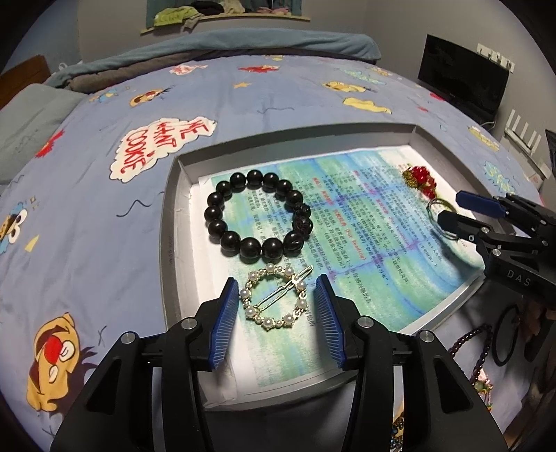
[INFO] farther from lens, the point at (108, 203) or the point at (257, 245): the point at (108, 203)
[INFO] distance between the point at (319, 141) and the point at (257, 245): 13 cm
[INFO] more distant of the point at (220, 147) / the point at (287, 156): the point at (287, 156)
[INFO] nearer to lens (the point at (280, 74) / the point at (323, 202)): the point at (323, 202)
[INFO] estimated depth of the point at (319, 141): 20 cm
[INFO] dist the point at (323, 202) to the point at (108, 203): 21 cm
